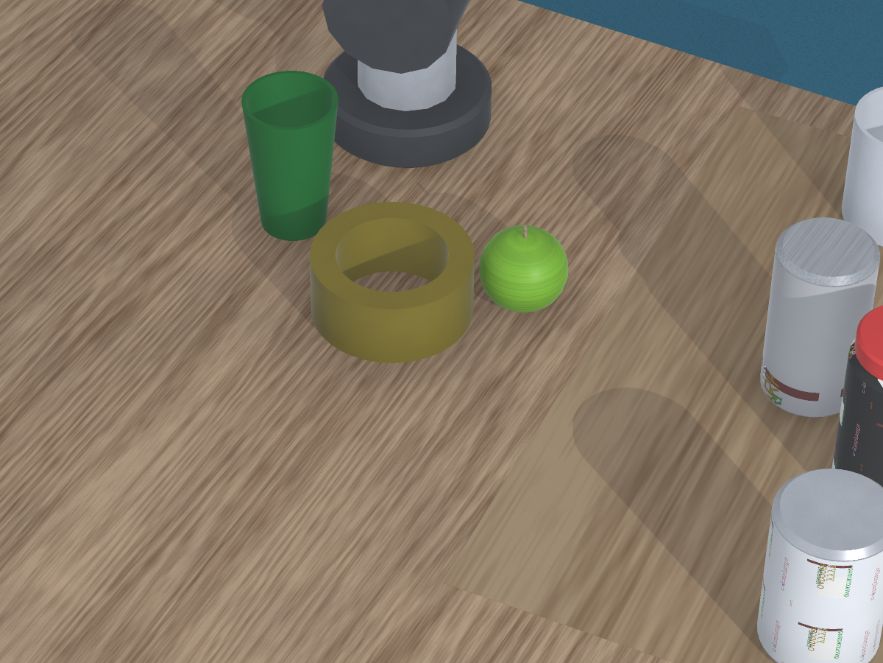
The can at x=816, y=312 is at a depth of 1.78 metres.
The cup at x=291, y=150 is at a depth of 1.91 metres.
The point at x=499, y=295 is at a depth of 1.89 metres.
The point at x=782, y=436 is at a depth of 1.83 metres.
